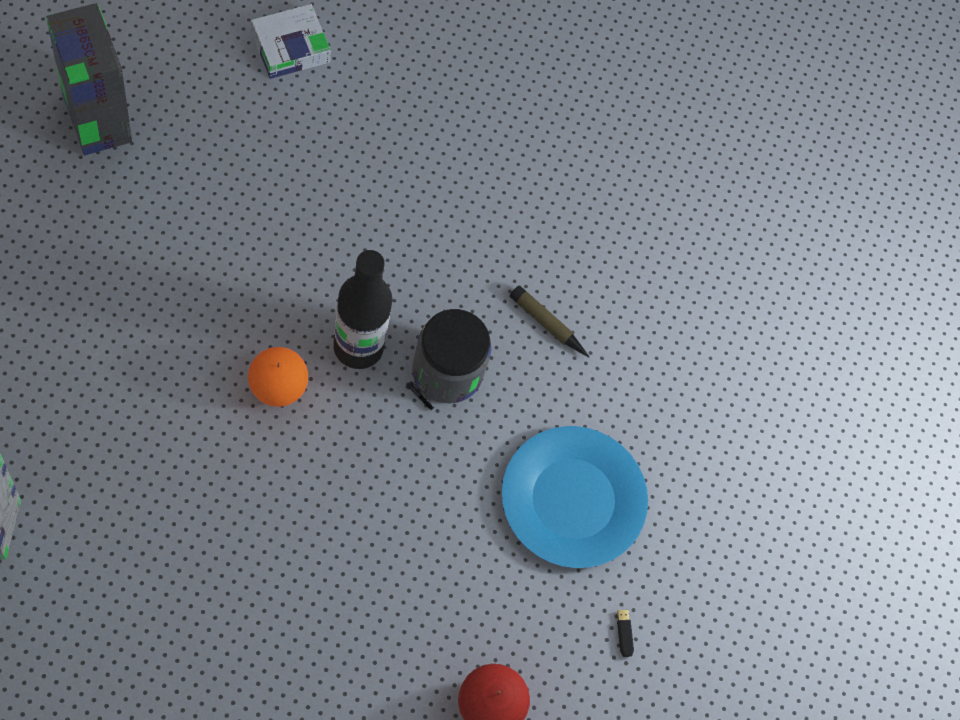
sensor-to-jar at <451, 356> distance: 1.90 metres
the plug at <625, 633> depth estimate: 1.89 metres
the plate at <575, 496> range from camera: 1.95 metres
